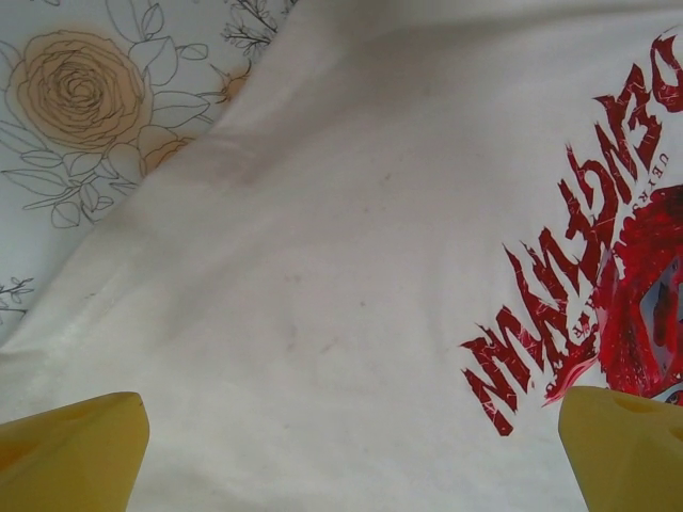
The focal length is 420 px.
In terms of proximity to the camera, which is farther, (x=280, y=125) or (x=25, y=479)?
(x=280, y=125)

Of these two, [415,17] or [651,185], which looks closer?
[415,17]

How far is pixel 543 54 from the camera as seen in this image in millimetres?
213

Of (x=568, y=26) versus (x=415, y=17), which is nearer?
(x=415, y=17)

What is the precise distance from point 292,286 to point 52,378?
91 millimetres

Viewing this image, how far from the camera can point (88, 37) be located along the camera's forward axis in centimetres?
13.7

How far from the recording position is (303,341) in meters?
0.18

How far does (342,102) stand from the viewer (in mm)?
174

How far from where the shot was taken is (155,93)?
0.15 metres

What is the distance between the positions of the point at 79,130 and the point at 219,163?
0.05m

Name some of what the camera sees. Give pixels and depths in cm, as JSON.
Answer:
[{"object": "red lettering", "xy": [555, 320], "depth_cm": 23.8}]

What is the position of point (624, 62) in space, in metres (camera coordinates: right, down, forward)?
(0.161, -0.112, 0.237)

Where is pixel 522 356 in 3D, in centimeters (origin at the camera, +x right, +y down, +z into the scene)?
(9.9, 5.6, 23.0)

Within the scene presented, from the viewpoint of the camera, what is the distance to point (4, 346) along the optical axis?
138mm

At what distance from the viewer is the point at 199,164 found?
6.10 inches

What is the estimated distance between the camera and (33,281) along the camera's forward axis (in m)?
0.14

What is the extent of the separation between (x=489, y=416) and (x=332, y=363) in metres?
0.10

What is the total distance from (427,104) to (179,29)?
4.19 inches
